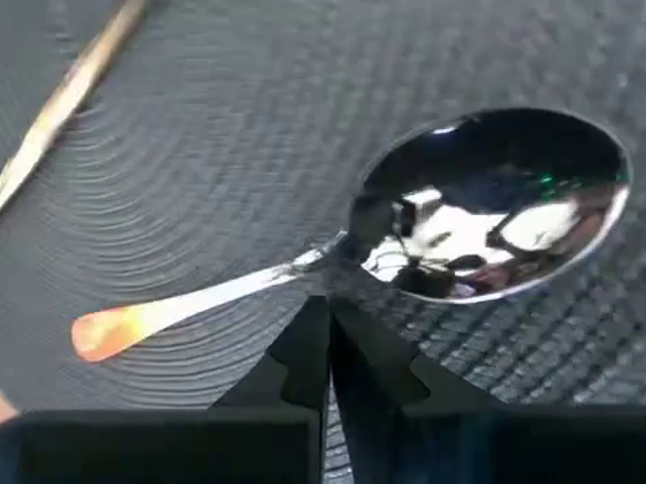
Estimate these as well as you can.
How far must the end effector travel sideways and vertically to aim directly at the spoon located at x=455, y=242 in centimeters?
Answer: Shift it 2.3 cm right and 2.5 cm up.
